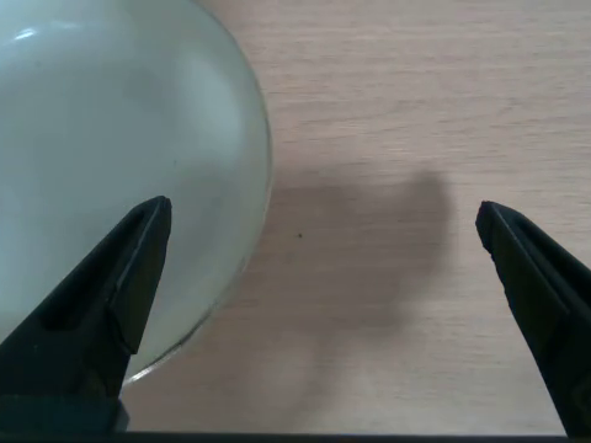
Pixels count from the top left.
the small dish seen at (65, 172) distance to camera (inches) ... 6.3
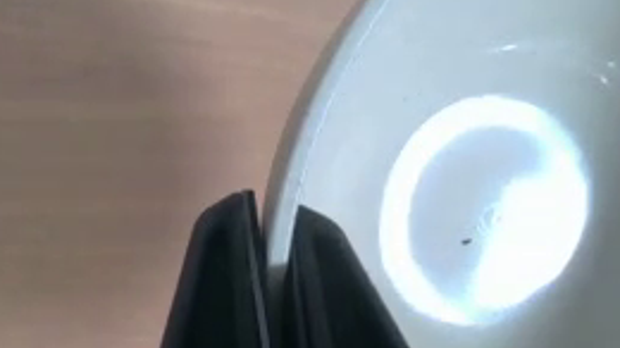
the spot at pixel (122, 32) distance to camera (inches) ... 11.6
